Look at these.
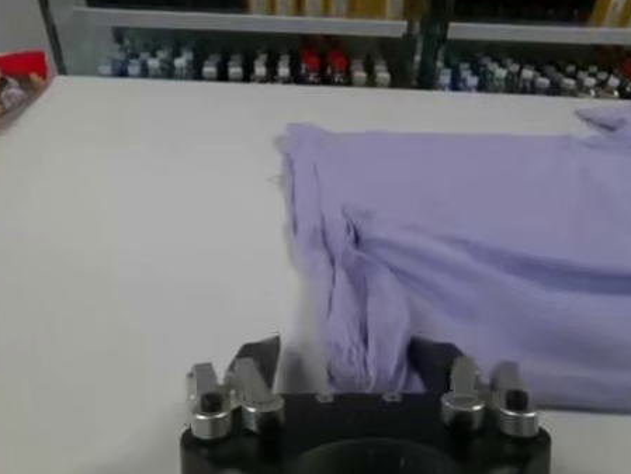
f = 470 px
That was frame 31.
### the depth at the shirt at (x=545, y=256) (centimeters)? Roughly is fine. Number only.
31

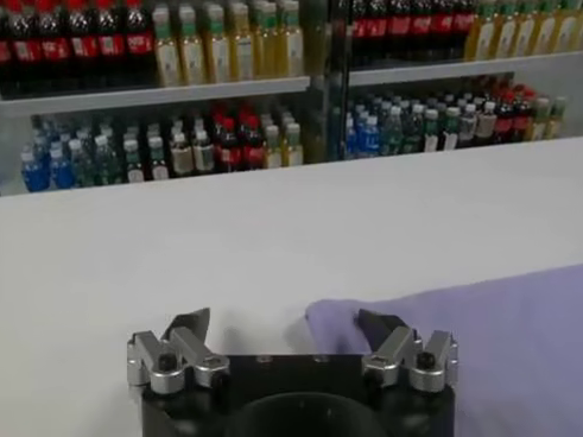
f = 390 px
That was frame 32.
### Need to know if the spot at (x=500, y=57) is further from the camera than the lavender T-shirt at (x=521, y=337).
yes

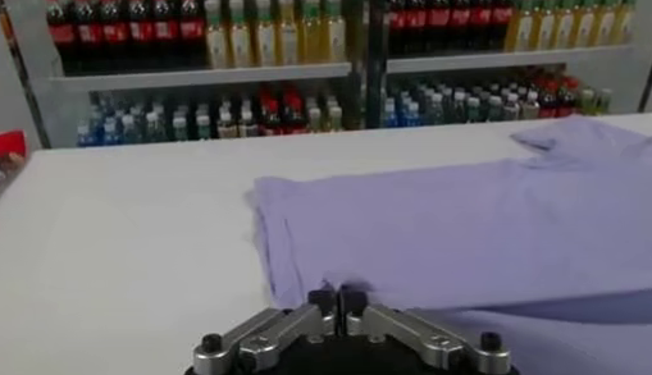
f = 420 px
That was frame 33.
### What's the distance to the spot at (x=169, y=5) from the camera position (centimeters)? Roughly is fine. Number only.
118

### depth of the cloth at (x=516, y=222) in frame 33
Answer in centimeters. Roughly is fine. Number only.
39

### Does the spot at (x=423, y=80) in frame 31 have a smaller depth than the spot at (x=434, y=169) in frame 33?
no

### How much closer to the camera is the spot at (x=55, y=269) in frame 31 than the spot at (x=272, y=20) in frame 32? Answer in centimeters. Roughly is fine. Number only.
81

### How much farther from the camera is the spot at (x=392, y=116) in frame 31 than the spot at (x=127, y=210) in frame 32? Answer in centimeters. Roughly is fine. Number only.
15

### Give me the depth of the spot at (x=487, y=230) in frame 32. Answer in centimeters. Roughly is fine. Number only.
33

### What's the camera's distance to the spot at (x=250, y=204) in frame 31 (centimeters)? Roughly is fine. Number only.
36

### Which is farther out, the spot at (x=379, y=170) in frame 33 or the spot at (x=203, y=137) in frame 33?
spot at (x=203, y=137) in frame 33

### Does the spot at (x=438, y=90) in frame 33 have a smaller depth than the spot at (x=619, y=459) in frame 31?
no

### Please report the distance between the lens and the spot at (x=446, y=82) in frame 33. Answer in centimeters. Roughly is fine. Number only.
162

